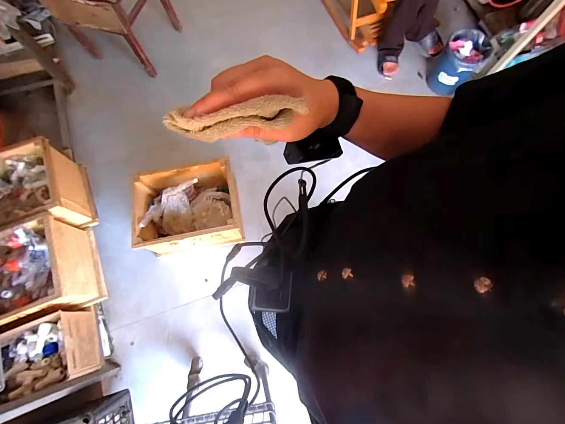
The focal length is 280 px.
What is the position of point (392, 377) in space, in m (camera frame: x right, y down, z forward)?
(0.093, 0.139, 0.238)

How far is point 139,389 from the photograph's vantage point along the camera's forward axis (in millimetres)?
1155

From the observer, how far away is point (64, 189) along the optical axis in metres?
1.12

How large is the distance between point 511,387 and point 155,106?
2023 millimetres

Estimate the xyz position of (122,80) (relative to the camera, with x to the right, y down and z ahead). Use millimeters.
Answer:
(-940, -770, 1658)

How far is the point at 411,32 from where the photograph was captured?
5.076 feet

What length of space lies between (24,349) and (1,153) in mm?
723

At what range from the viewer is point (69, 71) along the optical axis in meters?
1.54

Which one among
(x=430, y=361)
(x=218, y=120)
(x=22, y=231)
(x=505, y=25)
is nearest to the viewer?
(x=218, y=120)

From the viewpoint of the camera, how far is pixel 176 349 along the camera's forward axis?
121.9cm

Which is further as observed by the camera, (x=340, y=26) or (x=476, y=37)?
(x=340, y=26)

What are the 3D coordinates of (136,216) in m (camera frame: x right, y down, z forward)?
(-0.585, 0.020, 1.131)

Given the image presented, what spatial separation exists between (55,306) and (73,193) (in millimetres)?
445

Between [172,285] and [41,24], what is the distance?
1.60 metres

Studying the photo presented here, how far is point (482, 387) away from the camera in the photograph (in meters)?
0.21

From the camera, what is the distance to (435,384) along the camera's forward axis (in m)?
0.23

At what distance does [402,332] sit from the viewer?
267mm

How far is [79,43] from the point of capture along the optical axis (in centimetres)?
157.3

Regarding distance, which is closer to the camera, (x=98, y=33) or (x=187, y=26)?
(x=98, y=33)

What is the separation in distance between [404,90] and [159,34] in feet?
4.93

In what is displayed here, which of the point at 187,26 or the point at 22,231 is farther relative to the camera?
the point at 187,26

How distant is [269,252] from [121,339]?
119.7 cm

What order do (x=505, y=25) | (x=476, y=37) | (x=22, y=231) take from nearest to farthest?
(x=22, y=231) < (x=476, y=37) < (x=505, y=25)
